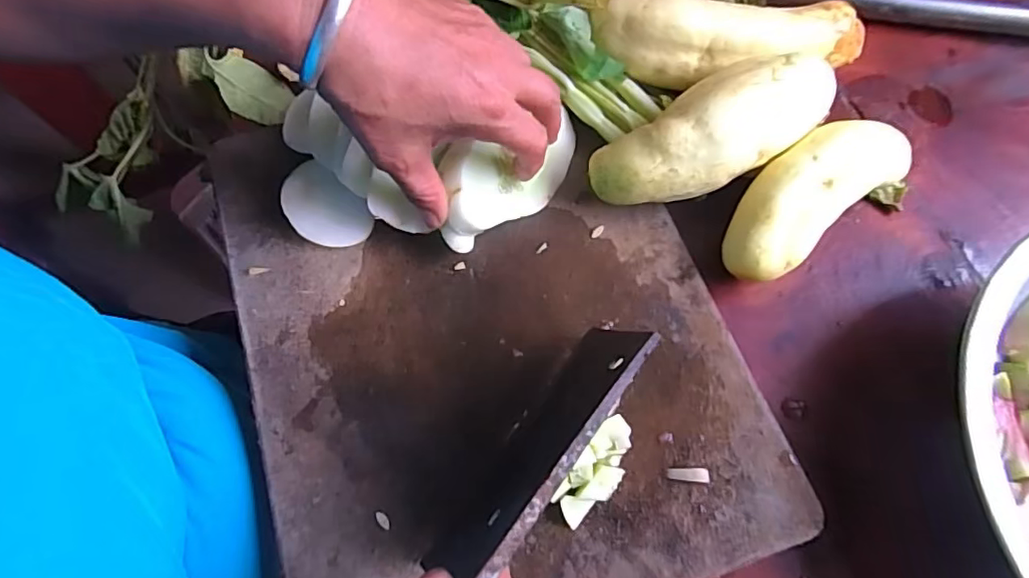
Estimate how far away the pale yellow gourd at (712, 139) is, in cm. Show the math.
Edges: (598, 198), (833, 67)
Physical size ≈ 16.2 cm
Apparent size = √((833 − 598)² + (198 − 67)²) = 269 px
Focal length ≈ 560 px
Depth = focal length × physical size / apparent size = 560 × 16.2 / 269 = 33.7 cm
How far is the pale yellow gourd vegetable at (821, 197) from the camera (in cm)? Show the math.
Edges: (723, 265), (891, 124)
Physical size ≈ 13.8 cm
Apparent size = √((891 − 723)² + (265 − 124)²) = 219 px
Depth = focal length × physical size / apparent size = 560 × 13.8 / 219 = 35.3 cm
